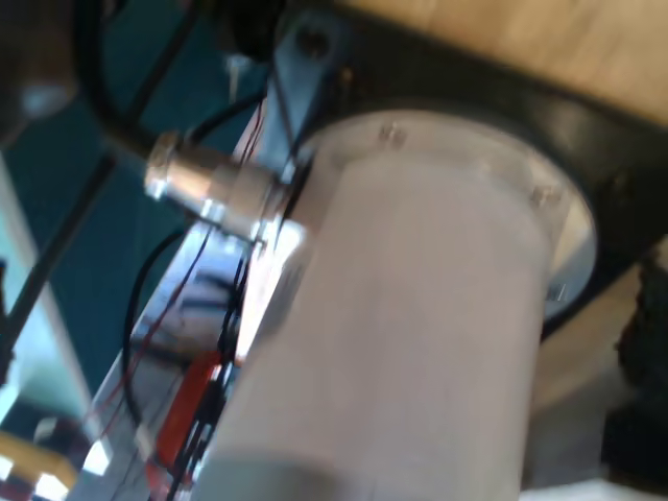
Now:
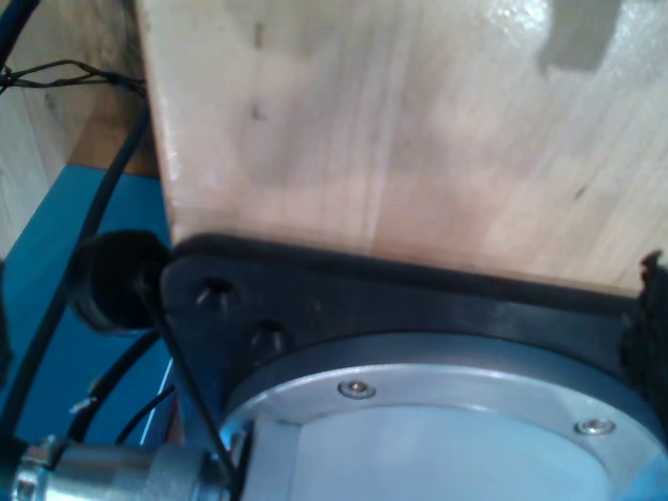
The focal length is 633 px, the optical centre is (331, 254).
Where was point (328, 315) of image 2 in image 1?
[386, 74]
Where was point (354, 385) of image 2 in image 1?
[391, 130]
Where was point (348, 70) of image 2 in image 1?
out of view
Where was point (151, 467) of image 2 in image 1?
[241, 168]
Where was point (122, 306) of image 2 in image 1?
[246, 42]
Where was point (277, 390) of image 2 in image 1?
[339, 125]
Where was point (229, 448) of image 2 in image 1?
[296, 167]
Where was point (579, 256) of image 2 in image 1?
[566, 55]
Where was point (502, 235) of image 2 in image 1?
[517, 29]
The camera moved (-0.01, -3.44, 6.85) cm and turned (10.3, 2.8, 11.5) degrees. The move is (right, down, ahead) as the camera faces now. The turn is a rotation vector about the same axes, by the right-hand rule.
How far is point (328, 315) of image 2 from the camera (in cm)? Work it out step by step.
Same point in image 1: (386, 74)
Lens distortion: small
With the camera's turn undone = (386, 74) rotated by (-10.3, -2.8, -11.5) degrees = (329, 188)
Shift in y = 188 - 315 = -127 px
Pixels from centre = 188 - 254 = -66 px
Depth = (focal length * move down - pixels from centre * move ahead) / shift = (633 * (-3.44) - (-66) * 6.85) / (-127) = (-2177.52 - (-452.1)) / (-127) = -1725.42 / (-127) = 13.6 cm
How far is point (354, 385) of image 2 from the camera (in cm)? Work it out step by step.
Same point in image 1: (391, 130)
Lens distortion: small
With the camera's turn undone = (391, 130) rotated by (-10.3, -2.8, -11.5) degrees = (345, 239)
Shift in y = 239 - 385 = -146 px
Pixels from centre = 239 - 254 = -15 px
Depth = (focal length * move down - pixels from centre * move ahead) / shift = (633 * (-3.44) - (-15) * 6.85) / (-146) = (-2177.52 - (-102.75)) / (-146) = -2074.77 / (-146) = 14.2 cm
